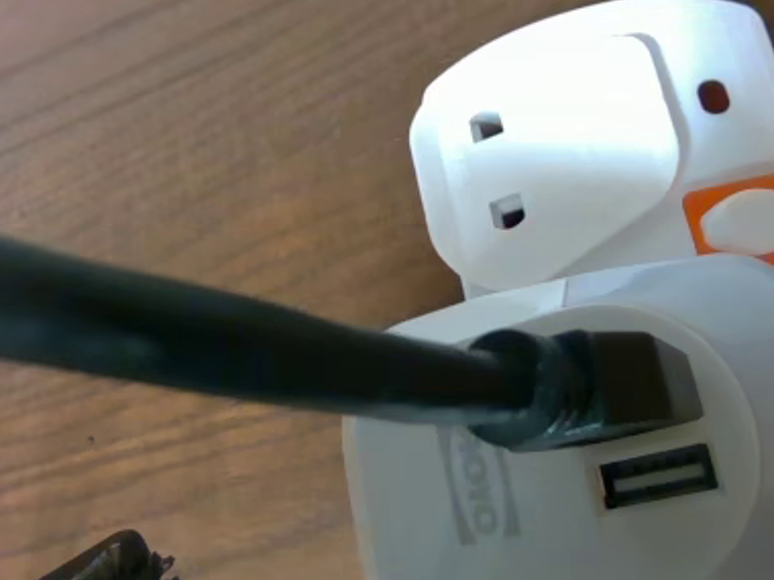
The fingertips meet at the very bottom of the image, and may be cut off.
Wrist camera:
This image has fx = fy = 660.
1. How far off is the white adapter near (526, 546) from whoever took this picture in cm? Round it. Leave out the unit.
8
